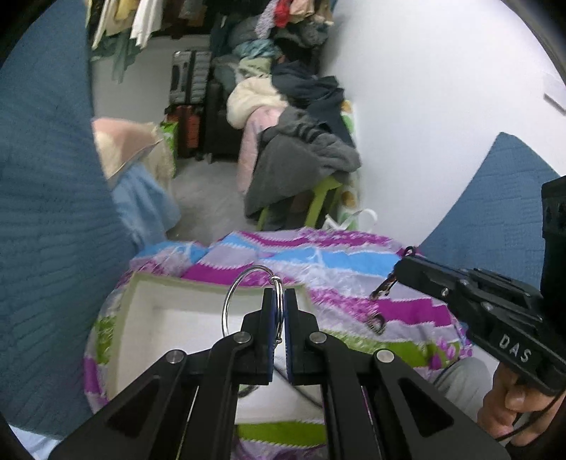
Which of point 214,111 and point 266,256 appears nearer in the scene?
point 266,256

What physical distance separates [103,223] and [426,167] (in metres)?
0.838

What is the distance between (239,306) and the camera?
31.2 cm

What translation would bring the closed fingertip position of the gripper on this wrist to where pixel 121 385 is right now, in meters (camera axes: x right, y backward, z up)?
(-0.179, -0.026, -0.135)

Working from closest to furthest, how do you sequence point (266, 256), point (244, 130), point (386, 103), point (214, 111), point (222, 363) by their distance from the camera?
point (222, 363)
point (266, 256)
point (386, 103)
point (244, 130)
point (214, 111)

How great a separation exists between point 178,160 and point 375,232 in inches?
56.59

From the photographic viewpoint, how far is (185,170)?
54.74 inches

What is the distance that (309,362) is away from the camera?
0.223ft

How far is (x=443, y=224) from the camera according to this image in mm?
476

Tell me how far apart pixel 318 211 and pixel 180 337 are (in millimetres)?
677

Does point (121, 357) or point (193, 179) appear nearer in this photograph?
point (121, 357)

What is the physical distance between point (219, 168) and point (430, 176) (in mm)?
1347

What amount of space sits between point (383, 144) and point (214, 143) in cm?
111.9

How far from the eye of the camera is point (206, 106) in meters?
1.212

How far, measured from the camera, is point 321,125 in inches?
30.75

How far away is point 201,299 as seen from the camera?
29.0cm

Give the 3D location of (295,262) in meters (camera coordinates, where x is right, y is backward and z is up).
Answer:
(0.037, -0.452, -0.051)

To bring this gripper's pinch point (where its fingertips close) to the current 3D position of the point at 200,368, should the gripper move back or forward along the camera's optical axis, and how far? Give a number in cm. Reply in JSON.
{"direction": "back", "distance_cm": 6.8}

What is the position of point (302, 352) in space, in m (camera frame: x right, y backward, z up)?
(0.009, -0.072, -0.043)

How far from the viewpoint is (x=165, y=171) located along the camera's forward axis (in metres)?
0.668

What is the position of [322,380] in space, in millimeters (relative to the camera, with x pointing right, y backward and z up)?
(16, -63, -50)

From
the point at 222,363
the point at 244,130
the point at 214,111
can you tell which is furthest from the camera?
the point at 214,111

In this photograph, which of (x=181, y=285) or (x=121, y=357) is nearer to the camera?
(x=121, y=357)

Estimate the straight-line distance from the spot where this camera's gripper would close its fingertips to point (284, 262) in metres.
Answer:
0.318

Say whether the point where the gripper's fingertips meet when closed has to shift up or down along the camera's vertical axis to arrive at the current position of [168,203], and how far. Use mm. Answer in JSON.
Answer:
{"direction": "up", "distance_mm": 125}

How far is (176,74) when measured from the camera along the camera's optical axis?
1.003m

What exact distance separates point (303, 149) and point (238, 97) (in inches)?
26.12
